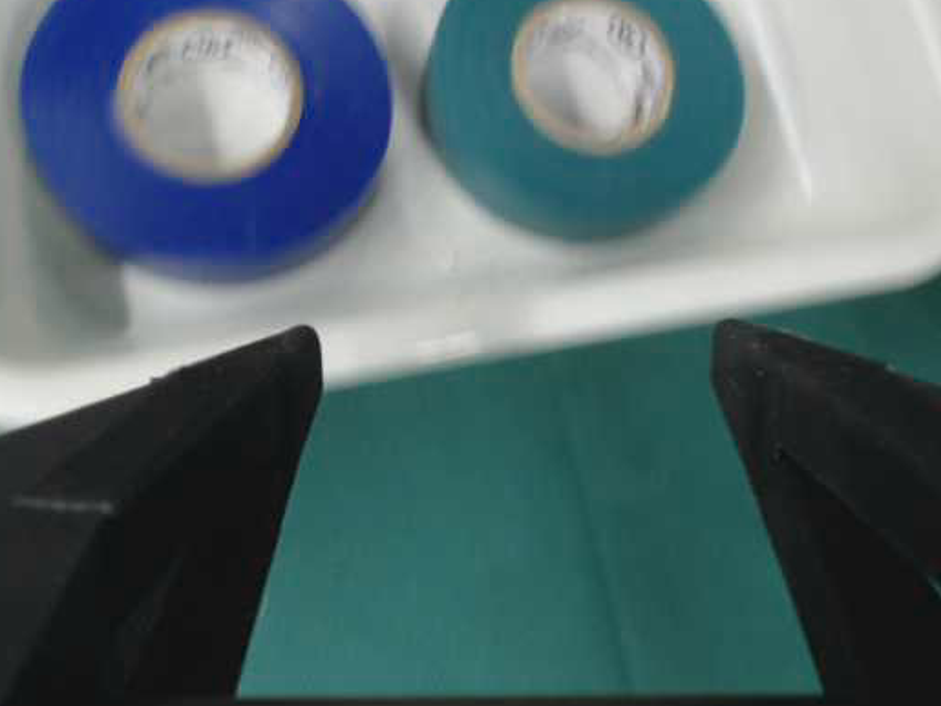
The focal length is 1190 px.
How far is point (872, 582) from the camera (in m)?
0.12
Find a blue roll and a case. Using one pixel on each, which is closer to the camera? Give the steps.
Blue roll: at (74, 130), depth: about 23.9 cm
Case: at (879, 165), depth: about 27.1 cm
Comparison: 23.9 < 27.1
Answer: blue roll
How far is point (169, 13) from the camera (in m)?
0.25
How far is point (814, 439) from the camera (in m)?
0.12
